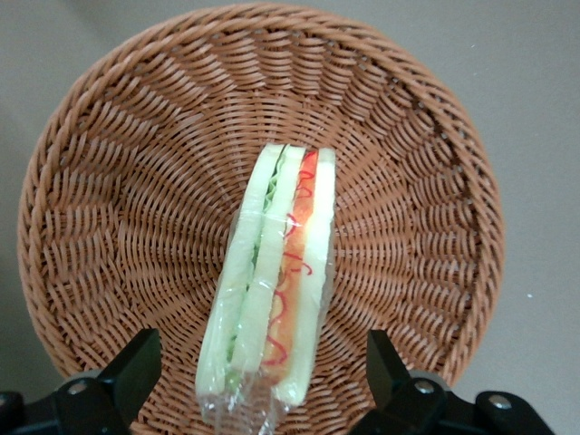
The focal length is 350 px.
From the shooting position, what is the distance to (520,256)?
0.271 metres

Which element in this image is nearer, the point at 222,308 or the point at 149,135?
the point at 222,308

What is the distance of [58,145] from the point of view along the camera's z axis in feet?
0.656

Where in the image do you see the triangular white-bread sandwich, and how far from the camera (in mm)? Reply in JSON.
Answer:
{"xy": [273, 299], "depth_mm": 162}

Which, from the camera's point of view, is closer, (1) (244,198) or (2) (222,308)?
(2) (222,308)

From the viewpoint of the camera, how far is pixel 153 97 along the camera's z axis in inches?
8.56

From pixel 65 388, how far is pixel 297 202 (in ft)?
0.426

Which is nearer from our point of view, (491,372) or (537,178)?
(537,178)

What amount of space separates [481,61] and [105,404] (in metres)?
0.292

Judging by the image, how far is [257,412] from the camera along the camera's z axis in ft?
0.465

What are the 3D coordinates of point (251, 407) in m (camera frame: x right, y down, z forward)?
(-0.017, 0.075, 0.141)

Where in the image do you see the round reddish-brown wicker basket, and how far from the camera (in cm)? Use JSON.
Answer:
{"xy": [82, 236], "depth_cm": 23.4}

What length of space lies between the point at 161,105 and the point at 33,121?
0.107 metres

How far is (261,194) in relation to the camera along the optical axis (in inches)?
7.85

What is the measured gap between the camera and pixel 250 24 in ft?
0.626

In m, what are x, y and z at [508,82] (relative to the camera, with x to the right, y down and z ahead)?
(0.156, -0.100, 0.252)

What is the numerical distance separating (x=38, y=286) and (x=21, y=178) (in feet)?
0.318

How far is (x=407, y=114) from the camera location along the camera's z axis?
214 millimetres

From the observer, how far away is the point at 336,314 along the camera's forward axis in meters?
0.261
